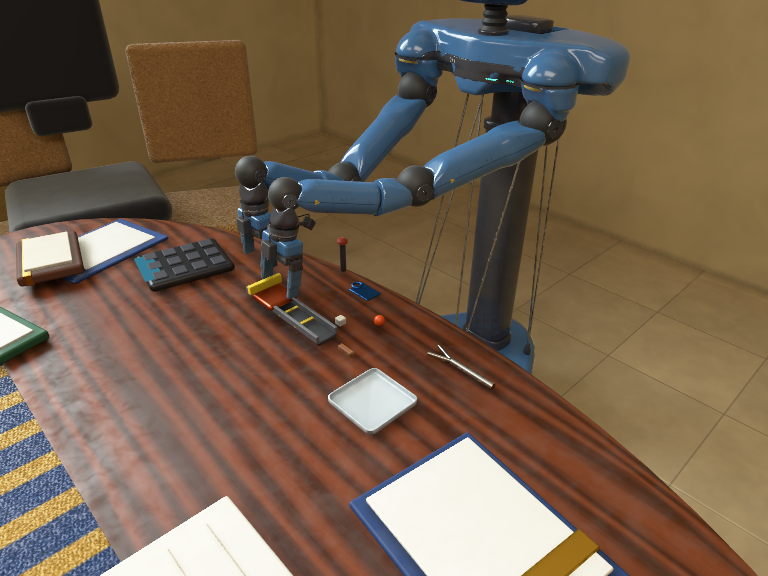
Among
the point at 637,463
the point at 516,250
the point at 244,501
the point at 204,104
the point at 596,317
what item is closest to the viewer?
the point at 244,501

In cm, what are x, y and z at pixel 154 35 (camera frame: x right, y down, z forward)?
(-152.5, -167.7, 380.2)

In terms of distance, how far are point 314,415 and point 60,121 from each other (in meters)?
1.89

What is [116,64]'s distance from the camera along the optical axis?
3712 millimetres

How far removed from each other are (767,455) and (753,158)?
4.789ft

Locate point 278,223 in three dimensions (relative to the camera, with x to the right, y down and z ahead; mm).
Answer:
(-230, -140, 1245)

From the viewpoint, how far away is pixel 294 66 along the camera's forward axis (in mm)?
4634

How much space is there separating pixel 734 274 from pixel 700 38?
1195 mm

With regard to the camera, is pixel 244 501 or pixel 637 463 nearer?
pixel 244 501

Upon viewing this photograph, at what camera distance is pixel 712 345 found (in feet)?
8.39

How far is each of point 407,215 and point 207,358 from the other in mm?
2568

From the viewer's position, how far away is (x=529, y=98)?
1411mm

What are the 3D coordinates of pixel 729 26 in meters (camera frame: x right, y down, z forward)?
(1.575, -1.192, 2.610)

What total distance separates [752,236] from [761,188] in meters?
0.25

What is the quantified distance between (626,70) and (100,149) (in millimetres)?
3532

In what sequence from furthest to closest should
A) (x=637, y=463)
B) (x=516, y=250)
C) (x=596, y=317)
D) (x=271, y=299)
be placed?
1. (x=596, y=317)
2. (x=516, y=250)
3. (x=271, y=299)
4. (x=637, y=463)

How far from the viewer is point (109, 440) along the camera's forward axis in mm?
1028

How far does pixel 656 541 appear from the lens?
0.87 m

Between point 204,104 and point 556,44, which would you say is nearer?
point 556,44

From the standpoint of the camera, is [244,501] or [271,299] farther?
[271,299]

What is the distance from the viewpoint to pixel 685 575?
2.702ft

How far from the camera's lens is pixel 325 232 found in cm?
345.2

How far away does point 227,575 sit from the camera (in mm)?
780
